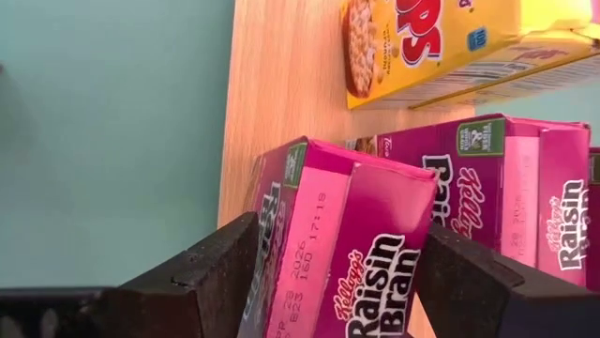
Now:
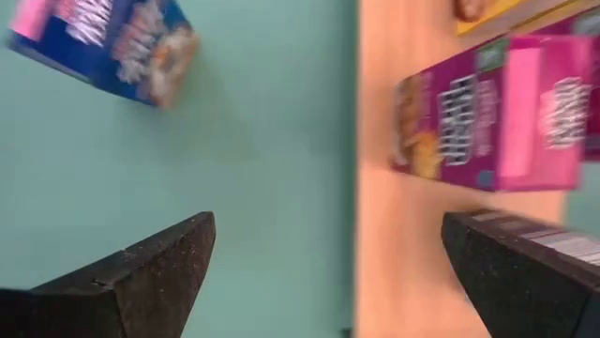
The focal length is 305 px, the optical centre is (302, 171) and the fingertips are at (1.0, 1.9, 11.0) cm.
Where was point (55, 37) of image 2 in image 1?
out of view
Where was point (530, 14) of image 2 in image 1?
[423, 98]
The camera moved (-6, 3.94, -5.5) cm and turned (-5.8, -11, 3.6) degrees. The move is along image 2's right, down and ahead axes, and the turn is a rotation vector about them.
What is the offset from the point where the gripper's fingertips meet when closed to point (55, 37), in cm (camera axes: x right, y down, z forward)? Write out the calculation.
Same point in image 1: out of view, so can't triangulate
Depth ~ 14.7 cm
Right of the camera ~ -12.1 cm
Down from the camera ~ -6.6 cm
Offset = (right, down, depth) - fingertips = (-12.1, -6.6, 14.7) - (1.0, 1.9, 11.0) = (-13.1, -8.5, 3.7) cm
Is that point where the fingertips would close? no
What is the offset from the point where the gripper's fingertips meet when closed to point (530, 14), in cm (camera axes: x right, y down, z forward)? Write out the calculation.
Same point in image 1: (423, 98)
Lens distortion: small
Corrected for the turn = (423, 98) rotated by (5.8, 11, -3.6) degrees = (496, 44)
Disparity in x = 496 - 530 = -34 px
Pixels from centre = 496 - 302 = 194 px
Depth = (focal length * move right - pixels from centre * move ahead) / disparity = (305 * (-6) - 194 * (-5.5)) / (-34) = (-1830 - (-1067)) / (-34) = -763 / (-34) = 22.4 cm
Right of the camera ~ 17.0 cm
Down from the camera ~ -11.7 cm
Offset = (right, down, depth) - fingertips = (17.0, -11.7, 22.4) - (1.0, 1.9, 11.0) = (16.0, -13.6, 11.4) cm
Is that point where the fingertips would close? no
